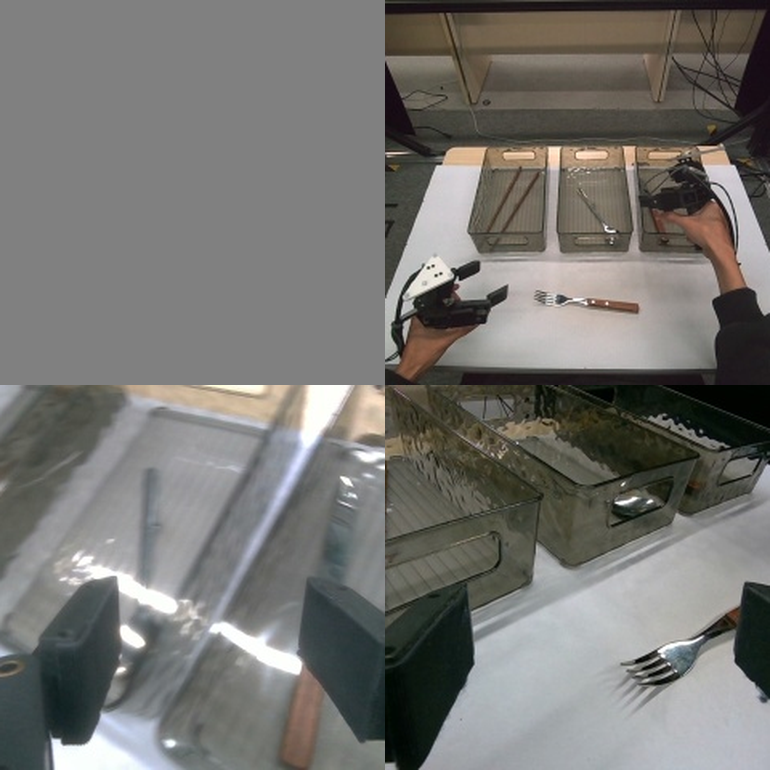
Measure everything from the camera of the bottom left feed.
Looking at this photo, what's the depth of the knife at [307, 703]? 20.5 cm
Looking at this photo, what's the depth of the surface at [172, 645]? 23.9 cm
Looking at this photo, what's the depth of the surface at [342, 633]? 8.1 cm
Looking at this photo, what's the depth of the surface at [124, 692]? 23.0 cm
